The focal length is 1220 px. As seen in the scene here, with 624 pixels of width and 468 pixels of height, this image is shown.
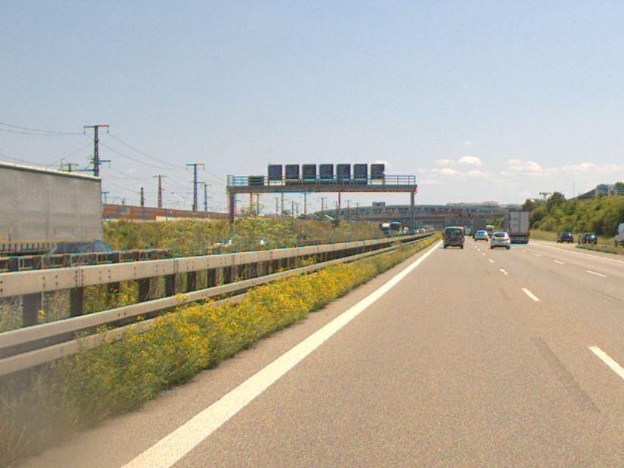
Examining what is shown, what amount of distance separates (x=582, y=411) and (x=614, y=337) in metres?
7.56

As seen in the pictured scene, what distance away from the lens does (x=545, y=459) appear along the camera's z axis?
8131mm

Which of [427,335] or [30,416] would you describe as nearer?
[30,416]

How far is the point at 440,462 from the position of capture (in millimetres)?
8104

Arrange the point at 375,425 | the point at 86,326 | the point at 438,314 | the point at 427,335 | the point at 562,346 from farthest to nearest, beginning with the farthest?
the point at 438,314 > the point at 427,335 > the point at 562,346 > the point at 86,326 > the point at 375,425

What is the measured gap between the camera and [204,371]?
13348 millimetres

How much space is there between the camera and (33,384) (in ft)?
32.4

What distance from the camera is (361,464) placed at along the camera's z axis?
8.07 m

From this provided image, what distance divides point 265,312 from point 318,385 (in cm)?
548

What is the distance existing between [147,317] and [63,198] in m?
36.9

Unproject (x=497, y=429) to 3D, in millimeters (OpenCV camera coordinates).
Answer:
(1446, 1455, 9441)

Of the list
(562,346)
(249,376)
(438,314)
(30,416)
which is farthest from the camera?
(438,314)

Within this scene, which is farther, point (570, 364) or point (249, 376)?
point (570, 364)

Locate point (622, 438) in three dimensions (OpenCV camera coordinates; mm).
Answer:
(2326, 1474, 8972)

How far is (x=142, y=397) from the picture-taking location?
1079 centimetres

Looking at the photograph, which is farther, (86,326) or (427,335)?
(427,335)

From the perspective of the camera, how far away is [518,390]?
38.4 feet

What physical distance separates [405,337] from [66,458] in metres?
9.60

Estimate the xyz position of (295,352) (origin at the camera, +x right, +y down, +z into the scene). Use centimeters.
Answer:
(-20, 141, 1542)

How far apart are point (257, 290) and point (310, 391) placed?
7357 mm

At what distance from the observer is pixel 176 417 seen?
10146mm

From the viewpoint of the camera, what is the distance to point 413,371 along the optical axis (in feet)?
44.2

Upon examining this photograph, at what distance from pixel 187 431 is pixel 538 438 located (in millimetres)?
2665
